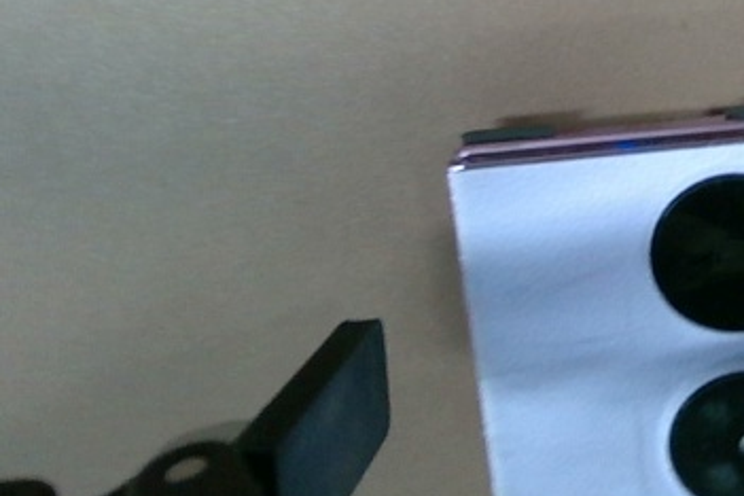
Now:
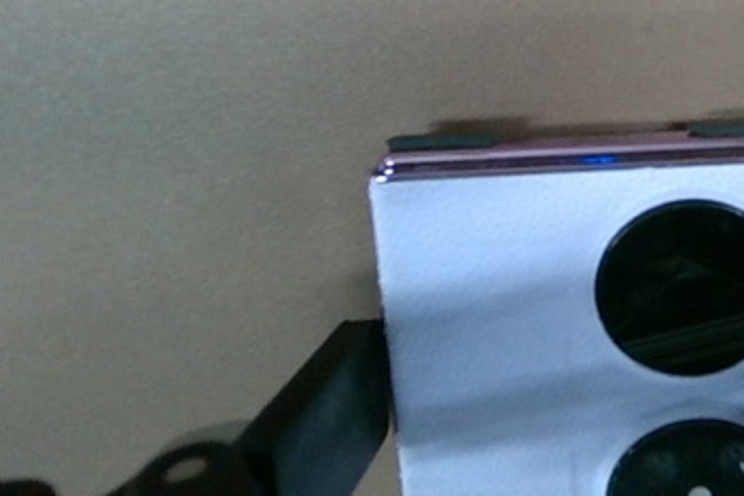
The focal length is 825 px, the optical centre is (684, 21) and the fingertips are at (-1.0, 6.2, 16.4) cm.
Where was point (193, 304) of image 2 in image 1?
[296, 289]
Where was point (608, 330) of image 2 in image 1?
[663, 293]
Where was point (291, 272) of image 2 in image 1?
[380, 257]
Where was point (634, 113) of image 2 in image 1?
[676, 102]
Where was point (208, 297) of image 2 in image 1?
[309, 283]
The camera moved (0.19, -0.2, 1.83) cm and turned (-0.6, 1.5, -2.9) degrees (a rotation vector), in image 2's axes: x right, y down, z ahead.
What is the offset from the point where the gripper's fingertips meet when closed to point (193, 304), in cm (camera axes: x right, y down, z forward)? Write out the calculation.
Match in image 1: (296, 289)
Lens distortion: small
Corrected for the turn = (296, 289) rotated by (0.6, -1.5, 2.9) degrees = (258, 262)
Disparity in x = 258 - 193 = 65 px
Pixels from centre = 258 - 684 = -426 px
Depth = (focal length * move right - pixels from centre * move ahead) / disparity = (825 * 0.19 - (-426) * 1.83) / 65 = (156.75 - (-779.58)) / 65 = 936.33 / 65 = 14.4 cm
Right of the camera = (x - centre x) * depth / focal length = (193 - 684) * 14.4 / 825 = -8.6 cm
Down from the camera = (y - centre y) * depth / focal length = (304 - 21) * 14.4 / 825 = 4.9 cm
From the fingertips = (right, down, depth) - fingertips = (-8.6, 4.9, 14.4) - (-1.0, 6.2, 16.4) = (-7.6, -1.3, -2.0) cm
Between the fingers? no
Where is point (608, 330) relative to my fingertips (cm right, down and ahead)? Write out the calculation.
Match in image 1: (663, 293)
Lens distortion: small
Corrected for the turn = (663, 293) rotated by (0.6, -1.5, 2.9) degrees = (628, 282)
Disparity in y = 282 - 330 = -48 px
Pixels from centre = 282 - 21 = 261 px
Depth = (focal length * move down - pixels from centre * move ahead) / disparity = (825 * (-0.2) - 261 * 1.83) / (-48) = (-165 - 477.63) / (-48) = -642.63 / (-48) = 13.4 cm
Right of the camera = (x - centre x) * depth / focal length = (608 - 684) * 13.4 / 825 = -1.2 cm
Down from the camera = (y - centre y) * depth / focal length = (330 - 21) * 13.4 / 825 = 5.0 cm
From the fingertips = (right, down, depth) - fingertips = (-1.2, 5.0, 13.4) - (-1.0, 6.2, 16.4) = (-0.2, -1.2, -3.0) cm
Between the fingers? maybe
